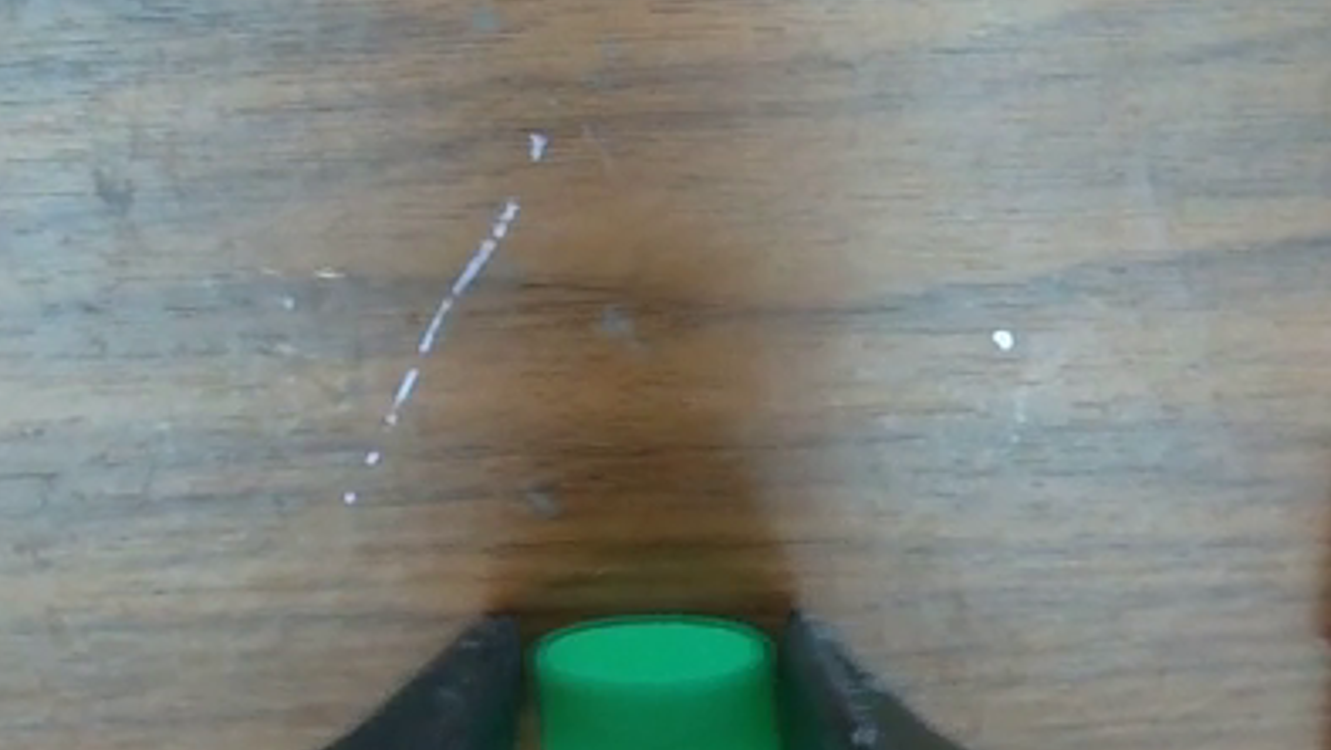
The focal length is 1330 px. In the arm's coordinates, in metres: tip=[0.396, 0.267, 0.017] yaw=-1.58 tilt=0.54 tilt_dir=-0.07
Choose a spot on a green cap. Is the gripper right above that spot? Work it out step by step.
Green cap: pixel (653, 704)
Where the gripper would land: (642, 646)
Gap right in the image: about 0.000 m
Gap up in the image: about -0.001 m
Image right, in the arm's axes = (cos(yaw), sin(yaw)) = (cos(-1.58), sin(-1.58)) = (-0.009, -1.000)
Image up, in the arm's axes = (-sin(yaw), cos(yaw)) = (1.000, -0.009)
Move = gap right * image right + gap up * image up = 0.000 * (-0.009, -1.000) + (-0.001) * (1.000, -0.009) = (-0.001, 0.000) m
Target = tip + move = (0.396, 0.267) + (-0.001, 0.000) = (0.395, 0.267) m
Length of the move = sqrt((-0.001)^2 + 0.000^2) = 0.001 m
Lined up (within 0.02 m)? 0.001 < 0.02, so yes
